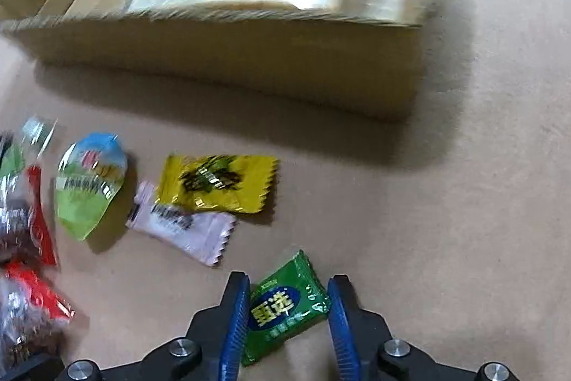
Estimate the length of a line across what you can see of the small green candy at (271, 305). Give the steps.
True span ~ 2.4 cm
Opposite edges: (258, 283), (291, 337)
Span in pixels = sqrt((291 - 258)**2 + (337 - 283)**2) = 63 px
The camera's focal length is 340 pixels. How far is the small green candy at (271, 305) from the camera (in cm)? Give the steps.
Distance from the camera = focal length * true span / span in pixels = 340 * 2.4 / 63 = 13.0 cm
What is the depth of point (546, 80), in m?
0.127
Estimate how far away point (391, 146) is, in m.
0.132
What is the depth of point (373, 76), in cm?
10.1
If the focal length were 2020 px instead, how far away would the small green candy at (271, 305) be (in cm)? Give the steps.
Distance from the camera = focal length * true span / span in pixels = 2020 * 2.4 / 63 = 77.0 cm
